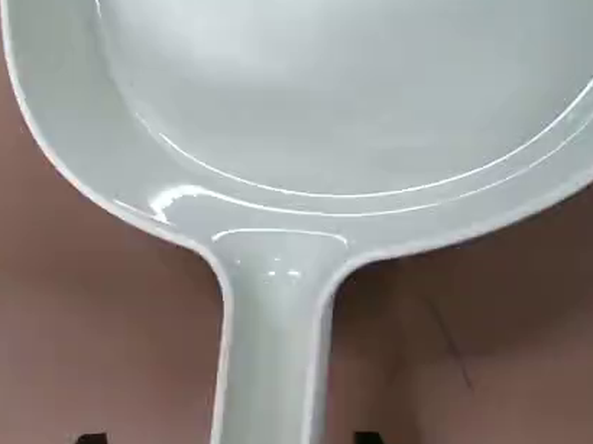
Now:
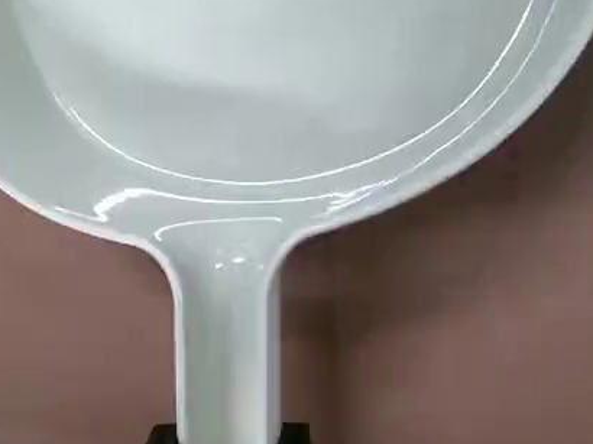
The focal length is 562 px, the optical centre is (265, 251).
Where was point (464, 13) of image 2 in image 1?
out of view
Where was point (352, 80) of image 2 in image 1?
out of view
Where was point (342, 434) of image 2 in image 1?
hidden
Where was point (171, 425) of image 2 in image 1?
on the gripper
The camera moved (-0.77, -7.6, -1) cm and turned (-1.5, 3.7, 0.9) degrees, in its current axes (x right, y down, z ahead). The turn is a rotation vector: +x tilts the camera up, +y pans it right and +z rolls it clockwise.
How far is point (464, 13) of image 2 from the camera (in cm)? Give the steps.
Match in image 1: out of view, so can't triangulate
Depth by eye ≈ 18.5 cm
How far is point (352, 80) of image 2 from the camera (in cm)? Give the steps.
Match in image 1: out of view, so can't triangulate
Depth by eye ≈ 19.8 cm
